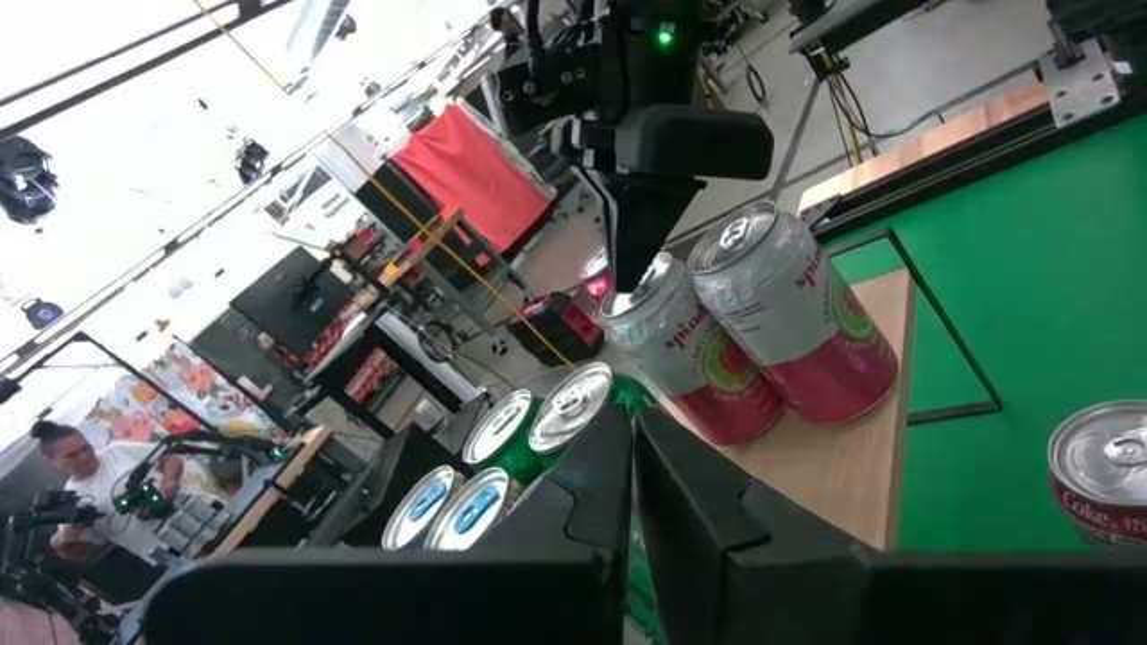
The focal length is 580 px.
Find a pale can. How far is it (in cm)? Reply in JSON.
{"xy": [775, 292], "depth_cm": 27.5}
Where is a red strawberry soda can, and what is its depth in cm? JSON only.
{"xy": [664, 328], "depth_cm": 32.4}
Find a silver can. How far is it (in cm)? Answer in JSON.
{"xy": [436, 490], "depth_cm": 29.9}
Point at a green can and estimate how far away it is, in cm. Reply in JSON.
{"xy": [495, 447], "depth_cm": 31.2}
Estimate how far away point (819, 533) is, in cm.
6.0
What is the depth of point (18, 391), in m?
2.59
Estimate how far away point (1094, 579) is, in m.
0.03
